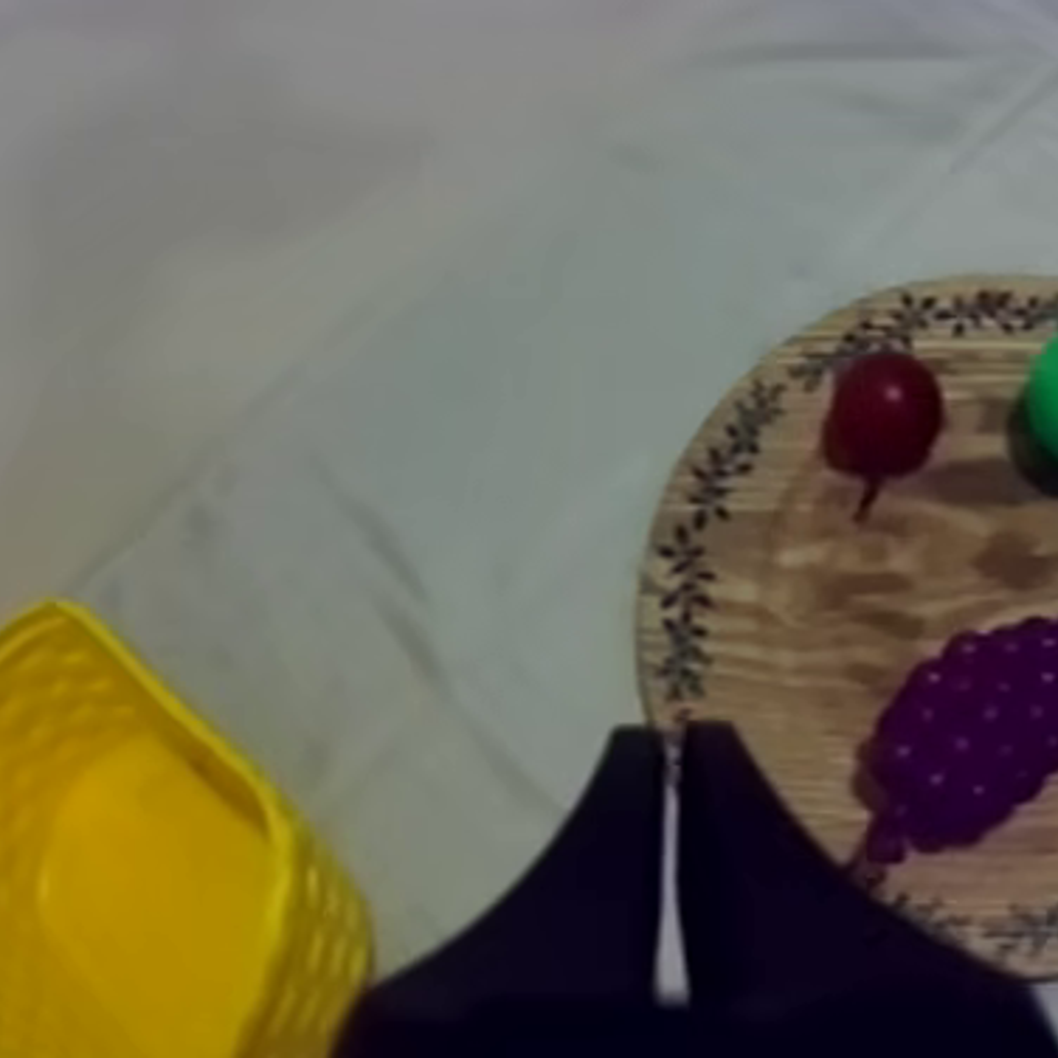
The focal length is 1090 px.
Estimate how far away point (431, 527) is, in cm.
54.3
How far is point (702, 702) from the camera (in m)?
0.461
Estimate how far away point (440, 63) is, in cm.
56.0
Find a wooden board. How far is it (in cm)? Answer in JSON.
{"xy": [803, 600], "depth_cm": 47.8}
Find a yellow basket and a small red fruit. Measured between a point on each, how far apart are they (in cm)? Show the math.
Yellow basket: pixel (119, 913), depth ~ 48.3 cm
Small red fruit: pixel (887, 398), depth ~ 46.1 cm
Offset in the image plane ~ 44.8 cm
Depth offset = 48.3 - 46.1 = 2.2 cm
Straight-line distance = sqrt(offset in the image plane**2 + depth offset**2) = sqrt(44.8**2 + 2.2**2) = 44.9 cm
